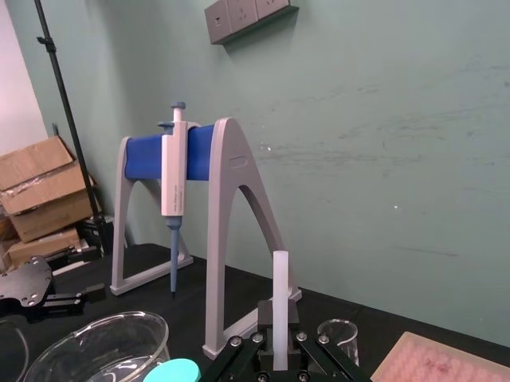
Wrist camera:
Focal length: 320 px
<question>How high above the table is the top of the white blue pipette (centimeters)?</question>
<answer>29 cm.</answer>
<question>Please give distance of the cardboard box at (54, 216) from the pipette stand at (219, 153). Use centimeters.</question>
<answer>158 cm.</answer>
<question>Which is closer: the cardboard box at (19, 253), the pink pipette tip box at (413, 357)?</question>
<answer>The pink pipette tip box.</answer>
